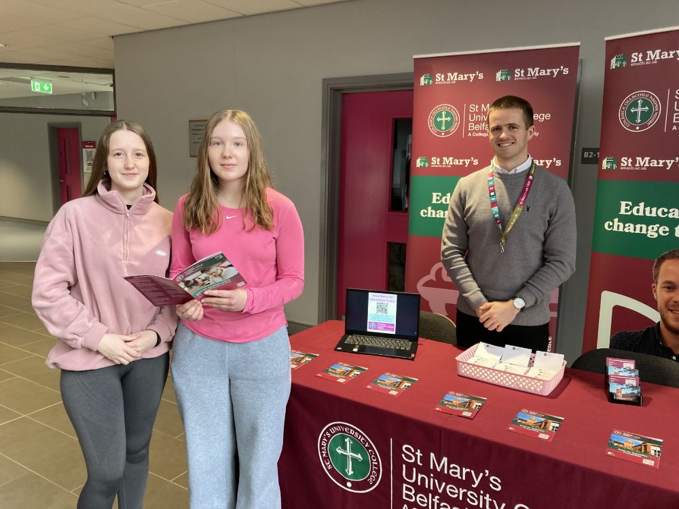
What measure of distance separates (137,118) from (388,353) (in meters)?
4.93

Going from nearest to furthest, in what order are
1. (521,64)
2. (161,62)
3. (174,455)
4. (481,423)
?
(481,423) → (174,455) → (521,64) → (161,62)

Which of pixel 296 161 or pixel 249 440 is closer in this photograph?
pixel 249 440

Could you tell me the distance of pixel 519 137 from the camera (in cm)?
222

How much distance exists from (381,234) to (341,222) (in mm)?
416

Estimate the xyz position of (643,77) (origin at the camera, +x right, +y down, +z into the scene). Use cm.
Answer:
(158, -93, 276)

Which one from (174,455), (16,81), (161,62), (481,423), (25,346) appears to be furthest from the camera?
(16,81)

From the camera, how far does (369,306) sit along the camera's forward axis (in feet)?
7.16

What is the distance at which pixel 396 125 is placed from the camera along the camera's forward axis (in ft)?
14.7

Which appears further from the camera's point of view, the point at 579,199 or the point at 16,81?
the point at 16,81

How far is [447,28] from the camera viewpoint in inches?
153

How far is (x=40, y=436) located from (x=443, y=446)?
2517mm

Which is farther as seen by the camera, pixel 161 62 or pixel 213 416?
pixel 161 62

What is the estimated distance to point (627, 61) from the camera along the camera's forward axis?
280 cm

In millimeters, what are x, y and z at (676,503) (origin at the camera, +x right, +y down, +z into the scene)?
(766, 567, 1205)

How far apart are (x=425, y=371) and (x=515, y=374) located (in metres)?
0.32

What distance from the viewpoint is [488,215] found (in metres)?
2.26

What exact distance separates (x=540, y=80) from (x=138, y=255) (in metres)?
2.65

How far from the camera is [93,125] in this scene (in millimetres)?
10523

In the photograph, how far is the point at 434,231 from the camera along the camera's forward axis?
370cm

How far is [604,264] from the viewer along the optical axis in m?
2.99

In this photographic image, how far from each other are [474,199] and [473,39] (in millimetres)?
1979

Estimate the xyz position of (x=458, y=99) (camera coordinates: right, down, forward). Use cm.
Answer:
(79, -103, 352)
